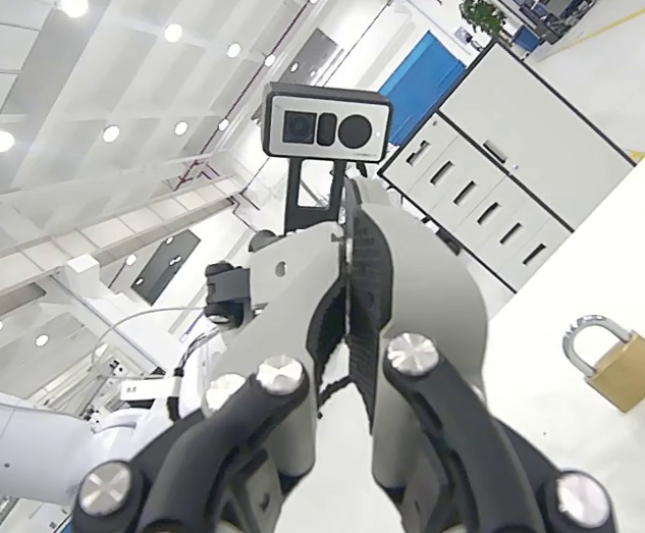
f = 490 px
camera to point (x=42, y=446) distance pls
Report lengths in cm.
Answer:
~43.8 cm
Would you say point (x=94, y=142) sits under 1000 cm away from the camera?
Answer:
yep
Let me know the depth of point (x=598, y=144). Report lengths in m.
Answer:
~1.743 m
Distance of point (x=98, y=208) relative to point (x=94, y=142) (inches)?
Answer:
~37.9 in
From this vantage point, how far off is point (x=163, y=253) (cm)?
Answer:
~579.9 cm
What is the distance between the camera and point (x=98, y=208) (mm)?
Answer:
~5394 mm
